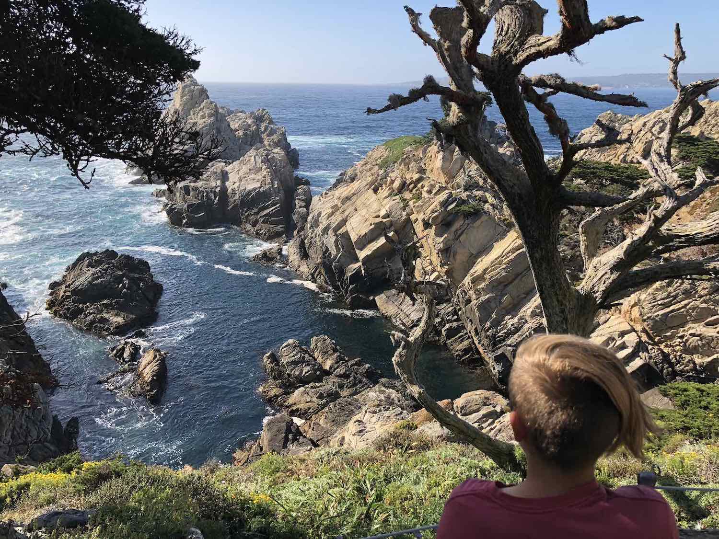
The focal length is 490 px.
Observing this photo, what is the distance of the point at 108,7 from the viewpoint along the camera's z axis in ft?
30.2

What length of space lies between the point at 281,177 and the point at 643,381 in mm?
51166

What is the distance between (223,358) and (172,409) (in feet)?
19.2

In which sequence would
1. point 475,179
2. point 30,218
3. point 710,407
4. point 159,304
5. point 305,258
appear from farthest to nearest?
point 30,218 > point 305,258 > point 159,304 > point 475,179 > point 710,407

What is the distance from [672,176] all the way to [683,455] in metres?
5.98

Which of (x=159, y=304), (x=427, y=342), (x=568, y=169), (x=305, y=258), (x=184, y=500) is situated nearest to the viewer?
(x=568, y=169)

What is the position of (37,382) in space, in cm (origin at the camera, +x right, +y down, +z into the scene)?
(-567, 198, 866)

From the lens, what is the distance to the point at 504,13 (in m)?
5.92

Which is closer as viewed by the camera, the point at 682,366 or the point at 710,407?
the point at 710,407

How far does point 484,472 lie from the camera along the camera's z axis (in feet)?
30.8

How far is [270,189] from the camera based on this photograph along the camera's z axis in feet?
199

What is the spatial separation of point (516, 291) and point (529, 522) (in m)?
33.0

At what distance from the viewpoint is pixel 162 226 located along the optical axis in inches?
2356

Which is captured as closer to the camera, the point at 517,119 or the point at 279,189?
the point at 517,119

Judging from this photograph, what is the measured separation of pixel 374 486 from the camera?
363 inches

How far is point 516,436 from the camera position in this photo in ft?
6.80

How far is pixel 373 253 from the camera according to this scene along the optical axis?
41.2 metres

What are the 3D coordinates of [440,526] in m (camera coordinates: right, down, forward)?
(0.34, 1.09, 2.07)

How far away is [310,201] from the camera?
61.0m

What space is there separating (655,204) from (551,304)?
202cm

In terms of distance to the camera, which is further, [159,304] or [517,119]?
[159,304]

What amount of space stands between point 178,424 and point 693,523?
27.4 metres

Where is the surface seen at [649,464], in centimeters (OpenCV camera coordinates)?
(500, 336, 848)
